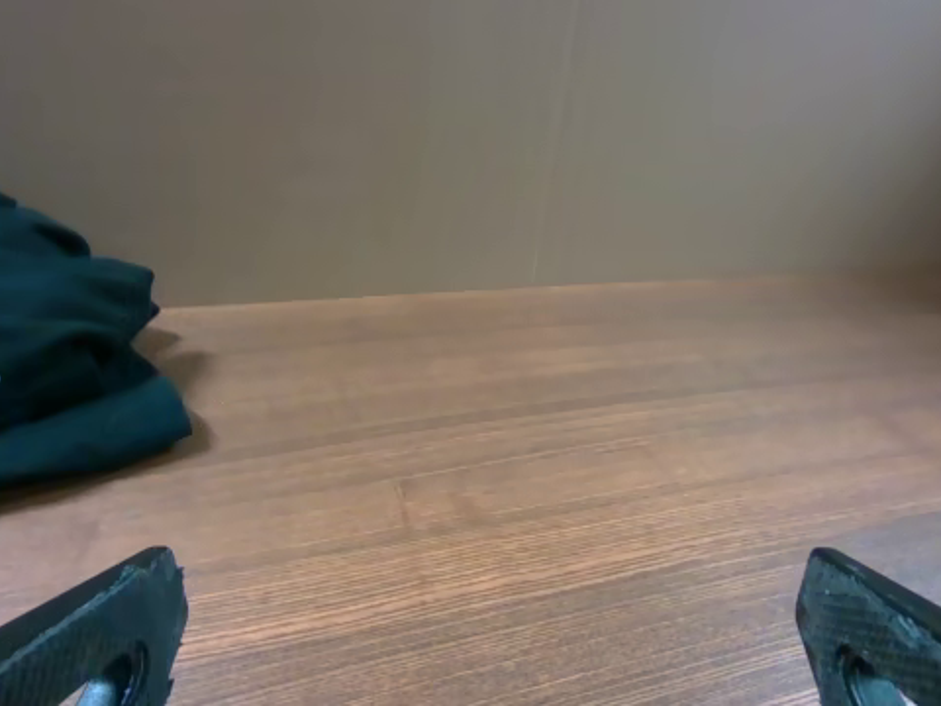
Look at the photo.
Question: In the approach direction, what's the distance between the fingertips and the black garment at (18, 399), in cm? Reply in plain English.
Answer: In the pointing direction, the distance still to close between the jaws and the black garment at (18, 399) is 23.0 cm.

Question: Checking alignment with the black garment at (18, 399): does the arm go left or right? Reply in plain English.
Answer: From the hand's current position, the black garment at (18, 399) is to the left.

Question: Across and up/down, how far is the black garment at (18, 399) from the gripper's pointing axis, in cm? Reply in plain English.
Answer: In the end effector's frame, pointing the fingers straight at the black garment at (18, 399) calls for a shift of 26.4 cm to the left and 10.3 cm down.

